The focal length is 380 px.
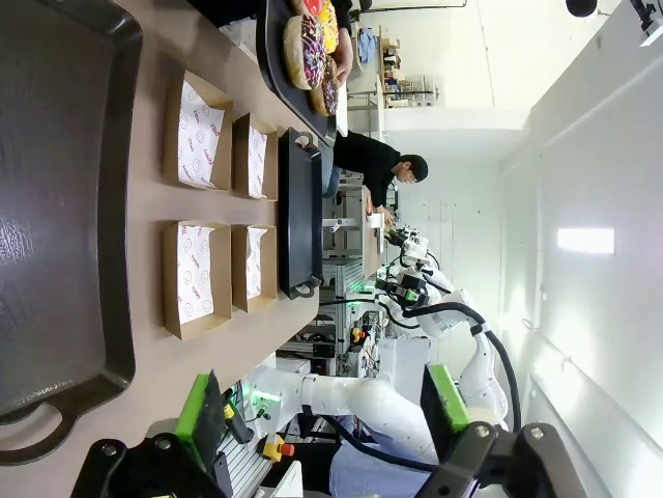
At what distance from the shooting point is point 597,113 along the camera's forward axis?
2.171 m

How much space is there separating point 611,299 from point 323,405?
223.6 centimetres

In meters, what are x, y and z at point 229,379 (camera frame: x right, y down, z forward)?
(-0.170, 0.209, 0.588)

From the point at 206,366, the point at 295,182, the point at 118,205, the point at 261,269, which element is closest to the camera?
the point at 118,205

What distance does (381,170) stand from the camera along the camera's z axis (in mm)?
2686

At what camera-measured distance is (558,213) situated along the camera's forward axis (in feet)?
9.831

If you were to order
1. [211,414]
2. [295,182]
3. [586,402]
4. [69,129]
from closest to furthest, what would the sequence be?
[211,414]
[69,129]
[295,182]
[586,402]

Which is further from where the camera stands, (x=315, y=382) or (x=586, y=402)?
(x=586, y=402)

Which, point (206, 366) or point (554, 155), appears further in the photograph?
point (554, 155)

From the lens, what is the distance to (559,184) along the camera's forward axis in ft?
9.769

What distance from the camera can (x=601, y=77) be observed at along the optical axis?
1.998 metres

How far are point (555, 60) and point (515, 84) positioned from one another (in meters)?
0.692

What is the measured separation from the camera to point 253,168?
0.667 m

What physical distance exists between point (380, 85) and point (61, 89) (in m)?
4.075

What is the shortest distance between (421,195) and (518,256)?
1489 millimetres

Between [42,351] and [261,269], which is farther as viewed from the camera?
[261,269]

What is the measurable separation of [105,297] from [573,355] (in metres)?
3.209

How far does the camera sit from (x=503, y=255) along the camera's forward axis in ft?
14.501

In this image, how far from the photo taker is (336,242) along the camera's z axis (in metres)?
3.272

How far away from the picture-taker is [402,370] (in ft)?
8.886

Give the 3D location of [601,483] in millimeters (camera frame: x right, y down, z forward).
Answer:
(1834, 1560, 1700)

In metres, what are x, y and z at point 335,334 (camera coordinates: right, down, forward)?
(0.028, 0.558, 2.551)

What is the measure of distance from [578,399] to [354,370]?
5.933ft
